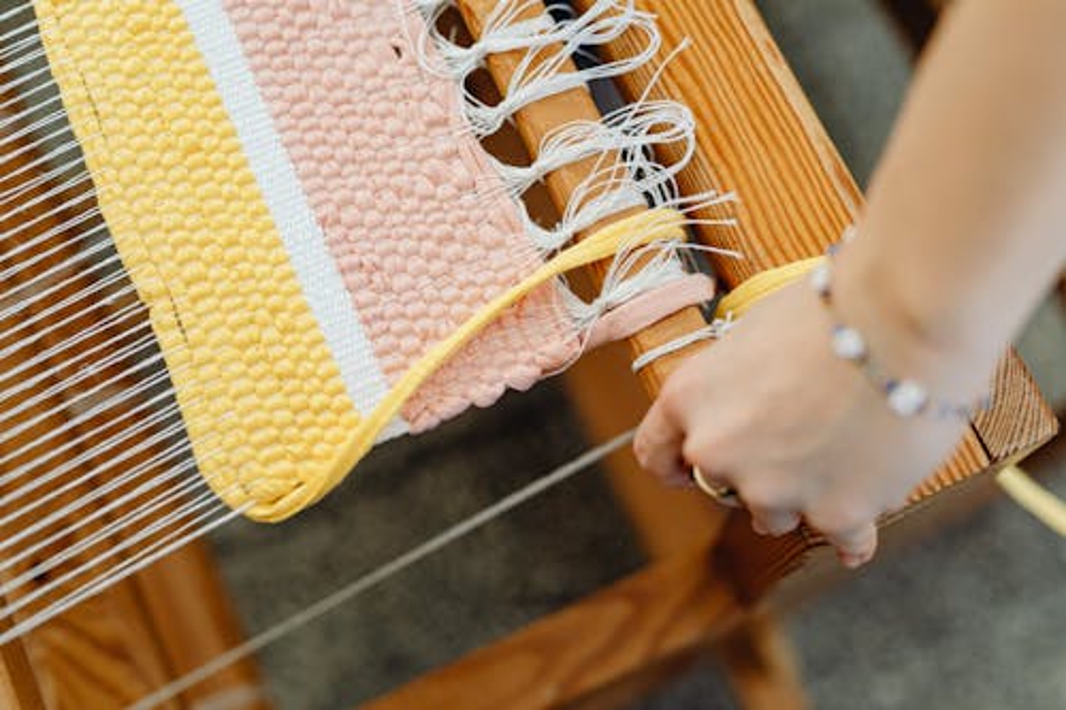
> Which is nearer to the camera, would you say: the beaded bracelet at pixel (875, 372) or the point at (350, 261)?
The beaded bracelet at pixel (875, 372).
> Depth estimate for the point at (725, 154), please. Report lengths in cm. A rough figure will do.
About 68 cm.
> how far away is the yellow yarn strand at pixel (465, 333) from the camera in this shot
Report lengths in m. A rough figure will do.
About 0.65 m.
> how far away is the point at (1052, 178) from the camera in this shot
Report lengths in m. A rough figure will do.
About 0.49 m.
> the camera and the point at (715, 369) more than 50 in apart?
No.
